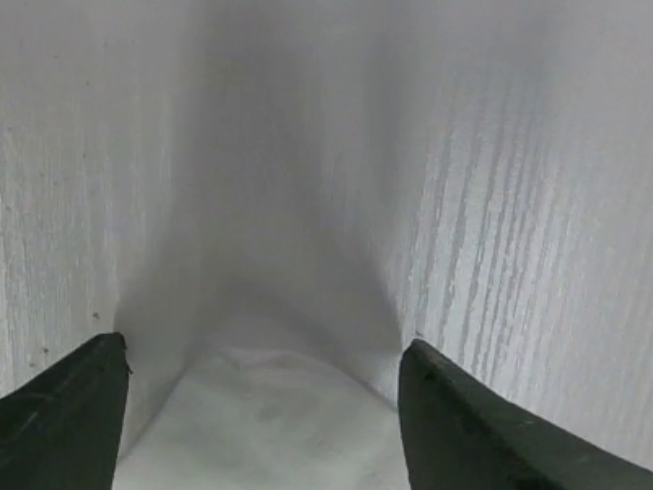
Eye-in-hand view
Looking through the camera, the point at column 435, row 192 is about 14.6 cm away.
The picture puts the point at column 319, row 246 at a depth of 14.6 cm.
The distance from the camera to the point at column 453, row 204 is 14.7 cm.
